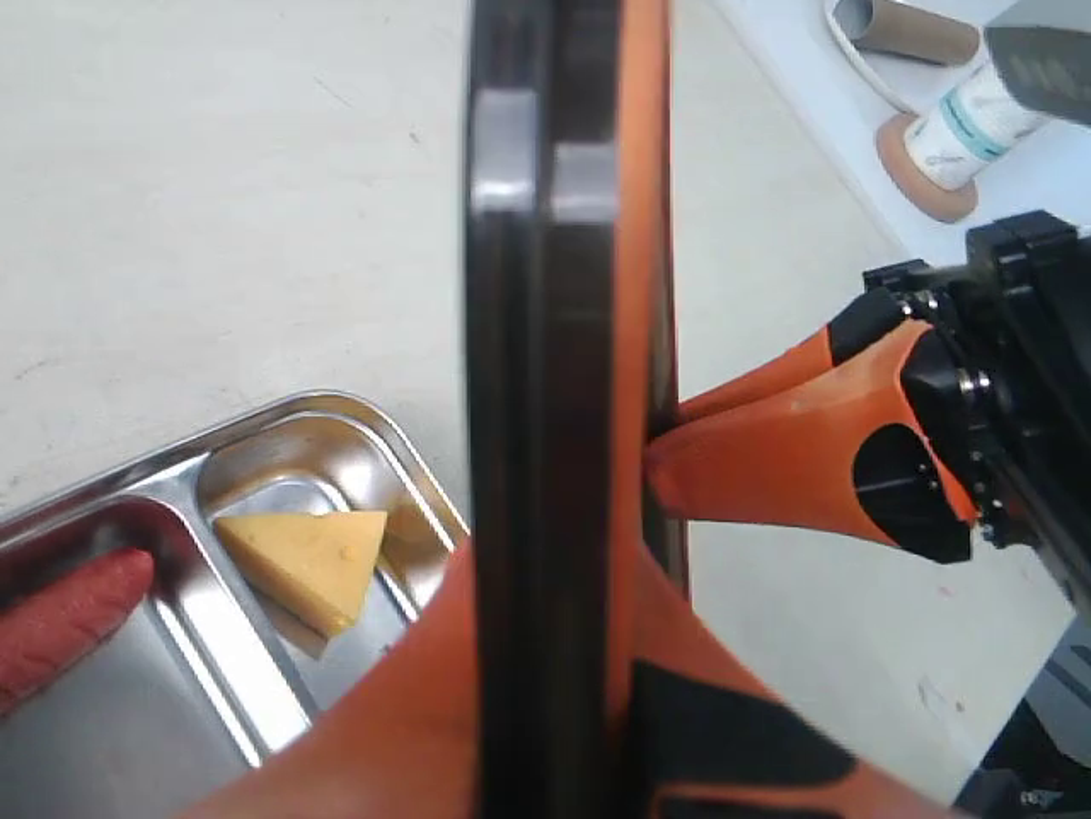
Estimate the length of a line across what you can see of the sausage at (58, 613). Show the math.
Physical size: about 2.7 cm
Endpoints: (43, 591), (86, 652)
Size in the image = sqrt((86 - 43)^2 + (652 - 591)^2) = 75 px
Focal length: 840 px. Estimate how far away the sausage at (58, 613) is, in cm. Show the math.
Distance from the camera = focal length * physical size / size in the image = 840 * 2.7 / 75 = 30.2 cm
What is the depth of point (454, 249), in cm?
52.9
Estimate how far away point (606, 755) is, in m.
0.072
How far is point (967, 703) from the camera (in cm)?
55.7
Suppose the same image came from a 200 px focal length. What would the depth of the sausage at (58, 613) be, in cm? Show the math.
Distance from the camera = focal length * physical size / size in the image = 200 * 2.7 / 75 = 7.2 cm
